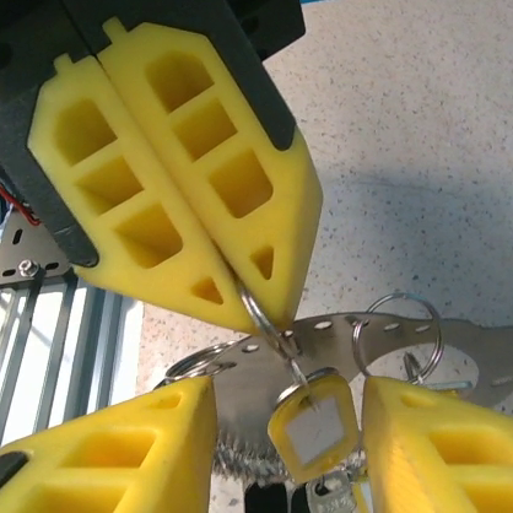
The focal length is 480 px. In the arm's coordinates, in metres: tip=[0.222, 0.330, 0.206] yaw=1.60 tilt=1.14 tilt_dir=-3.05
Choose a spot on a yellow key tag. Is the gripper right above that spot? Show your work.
Yellow key tag: pixel (313, 427)
Spot straight below the gripper: (294, 417)
Gap right in the picture ≈ 0.003 m
Gap up in the picture ≈ -0.001 m
Picture right, in the arm's axes = (cos(yaw), sin(yaw)) = (cos(1.60), sin(1.60)) = (-0.029, 1.000)
Picture up, in the arm's axes = (-sin(yaw), cos(yaw)) = (-1.000, -0.029)
Move = gap right · picture right + gap up · picture up = 0.003 · (-0.029, 1.000) + (-0.001) · (-1.000, -0.029) = (0.001, 0.003) m
Goal = tip + move = (0.222, 0.330) + (0.001, 0.003) = (0.223, 0.333) m
Length of the move = √(0.001² + 0.003²) = 0.003 m
Lined up (within 0.02 m)? 0.003 < 0.02, so yes
